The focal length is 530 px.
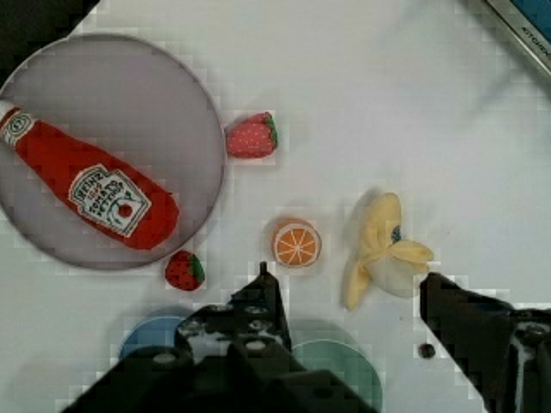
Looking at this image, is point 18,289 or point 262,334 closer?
point 262,334

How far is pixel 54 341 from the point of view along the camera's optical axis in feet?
1.822

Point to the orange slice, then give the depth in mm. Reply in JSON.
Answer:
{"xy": [297, 241], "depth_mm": 552}

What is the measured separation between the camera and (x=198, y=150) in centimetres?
55.1

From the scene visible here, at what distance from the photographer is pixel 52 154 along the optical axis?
19.49 inches

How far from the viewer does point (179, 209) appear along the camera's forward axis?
1.793 ft

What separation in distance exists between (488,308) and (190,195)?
432 millimetres

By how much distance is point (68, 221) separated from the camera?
1.787 feet

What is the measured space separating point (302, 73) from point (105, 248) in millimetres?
278

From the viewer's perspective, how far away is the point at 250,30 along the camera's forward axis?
56.3 cm

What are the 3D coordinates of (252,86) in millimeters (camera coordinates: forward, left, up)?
(563, 25, 127)

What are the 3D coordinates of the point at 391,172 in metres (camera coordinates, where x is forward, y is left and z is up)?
(0.561, -0.121, 0.035)

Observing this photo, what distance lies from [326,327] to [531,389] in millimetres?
446

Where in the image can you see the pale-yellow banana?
[383,250]

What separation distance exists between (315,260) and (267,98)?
0.179 m

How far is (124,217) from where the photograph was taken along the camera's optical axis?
1.639ft

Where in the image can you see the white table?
[434, 129]

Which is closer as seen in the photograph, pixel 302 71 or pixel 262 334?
pixel 262 334

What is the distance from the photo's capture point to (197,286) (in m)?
0.552
